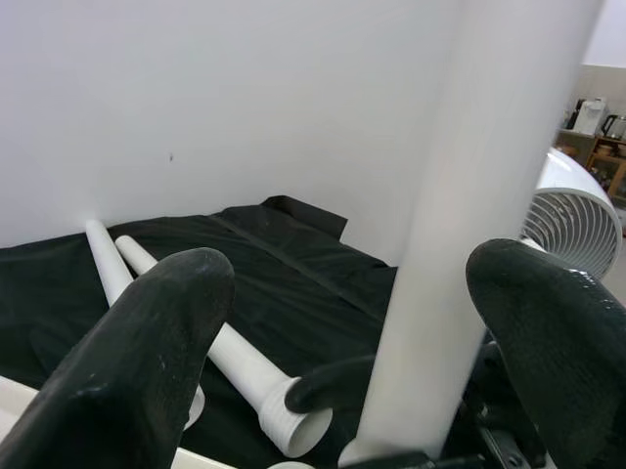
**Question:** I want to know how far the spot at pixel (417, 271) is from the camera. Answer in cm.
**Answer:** 12.7 cm

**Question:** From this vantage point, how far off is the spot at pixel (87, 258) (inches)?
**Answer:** 21.2 in

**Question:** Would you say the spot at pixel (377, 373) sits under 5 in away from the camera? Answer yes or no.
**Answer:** no

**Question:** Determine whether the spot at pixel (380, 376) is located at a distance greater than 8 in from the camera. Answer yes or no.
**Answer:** no

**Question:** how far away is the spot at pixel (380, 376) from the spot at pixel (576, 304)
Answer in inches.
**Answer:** 3.8 in

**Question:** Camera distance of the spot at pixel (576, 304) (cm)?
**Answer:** 6.7 cm

